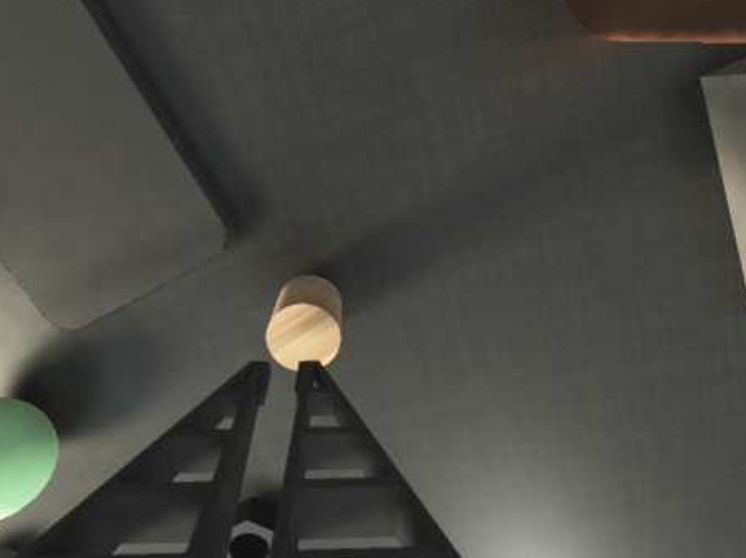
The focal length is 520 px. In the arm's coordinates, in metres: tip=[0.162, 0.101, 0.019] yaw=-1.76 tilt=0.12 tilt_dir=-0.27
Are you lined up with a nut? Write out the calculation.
Nut: pixel (257, 522)
Going straight down, the gripper lands at: (289, 351)
Gap right in the picture ≈ -0.019 m
Gap up in the picture ≈ -0.084 m
Picture right, in the arm's axes = (cos(yaw), sin(yaw)) = (cos(-1.76), sin(-1.76)) = (-0.188, -0.982)
Picture up, in the arm's axes = (-sin(yaw), cos(yaw)) = (0.982, -0.188)
Move = gap right * picture right + gap up * picture up = -0.019 * (-0.188, -0.982) + (-0.084) * (0.982, -0.188) = (-0.079, 0.034) m
New position = tip + move = (0.162, 0.101) + (-0.079, 0.034) = (0.083, 0.135) m
Distance to move = sqrt((-0.079)^2 + 0.034^2) = 0.086 m
Lined up (within 0.02 m)? 0.086 >= 0.02, so no
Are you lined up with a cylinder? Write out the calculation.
Cylinder: pixel (305, 322)
Going straight down, the gripper lands at: (289, 351)
Gap right in the picture ≈ 0.006 m
Gap up in the picture ≈ 0.010 m
Picture right, in the arm's axes = (cos(yaw), sin(yaw)) = (cos(-1.76), sin(-1.76)) = (-0.188, -0.982)
Picture up, in the arm's axes = (-sin(yaw), cos(yaw)) = (0.982, -0.188)
Move = gap right * picture right + gap up * picture up = 0.006 * (-0.188, -0.982) + 0.010 * (0.982, -0.188) = (0.009, -0.008) m
New position = tip + move = (0.162, 0.101) + (0.009, -0.008) = (0.171, 0.093) m
Distance to move = sqrt(0.009^2 + (-0.008)^2) = 0.012 m
Lined up (within 0.02 m)? 0.012 < 0.02, so yes
